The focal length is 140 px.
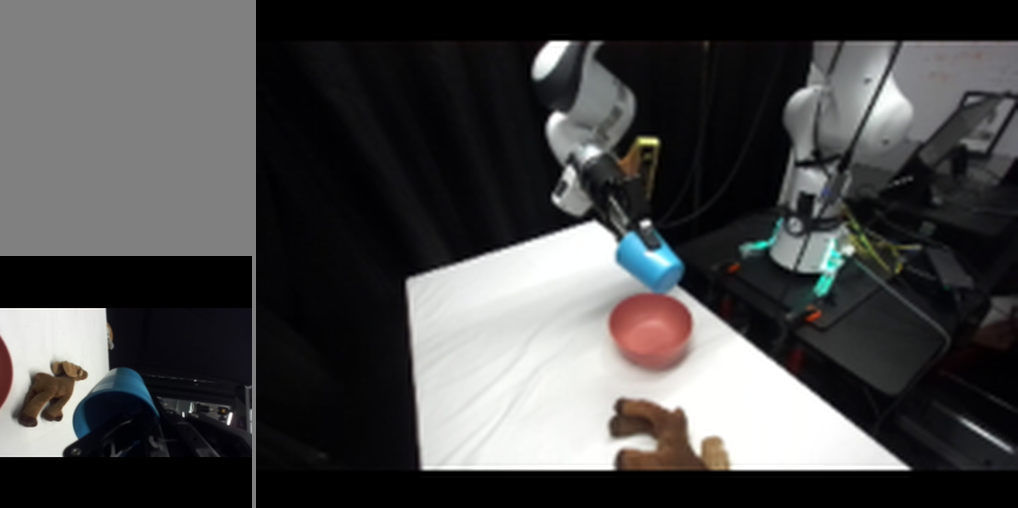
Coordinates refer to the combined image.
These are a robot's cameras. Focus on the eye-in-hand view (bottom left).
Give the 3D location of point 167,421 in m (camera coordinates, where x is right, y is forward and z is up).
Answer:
(0.030, 0.105, -0.029)

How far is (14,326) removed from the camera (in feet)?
0.955

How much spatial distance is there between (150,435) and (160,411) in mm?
38

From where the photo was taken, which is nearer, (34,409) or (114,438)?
(114,438)

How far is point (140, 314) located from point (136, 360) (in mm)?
342

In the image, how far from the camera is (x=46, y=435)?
15.09 inches

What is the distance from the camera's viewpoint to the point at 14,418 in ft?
0.986

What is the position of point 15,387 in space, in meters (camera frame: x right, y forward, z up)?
(-0.230, 0.299, -0.013)

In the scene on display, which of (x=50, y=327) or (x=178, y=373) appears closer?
(x=50, y=327)

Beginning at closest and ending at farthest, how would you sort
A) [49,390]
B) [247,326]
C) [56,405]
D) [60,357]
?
[49,390] → [56,405] → [60,357] → [247,326]

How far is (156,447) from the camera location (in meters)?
0.076

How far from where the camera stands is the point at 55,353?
1.297ft

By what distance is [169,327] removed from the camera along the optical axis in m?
1.052

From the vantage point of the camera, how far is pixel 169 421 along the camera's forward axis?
0.104 m

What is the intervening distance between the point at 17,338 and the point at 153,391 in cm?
109.1

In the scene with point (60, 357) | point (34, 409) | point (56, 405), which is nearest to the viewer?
point (34, 409)

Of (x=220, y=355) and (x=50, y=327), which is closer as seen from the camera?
(x=50, y=327)

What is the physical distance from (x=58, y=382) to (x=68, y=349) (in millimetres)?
132

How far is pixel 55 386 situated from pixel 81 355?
193mm

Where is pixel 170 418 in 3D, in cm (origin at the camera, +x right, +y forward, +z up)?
(3.4, 10.7, -2.8)

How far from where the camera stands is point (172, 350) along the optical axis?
110.9 centimetres

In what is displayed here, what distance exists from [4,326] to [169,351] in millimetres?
1026

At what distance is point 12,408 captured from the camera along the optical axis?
295 mm
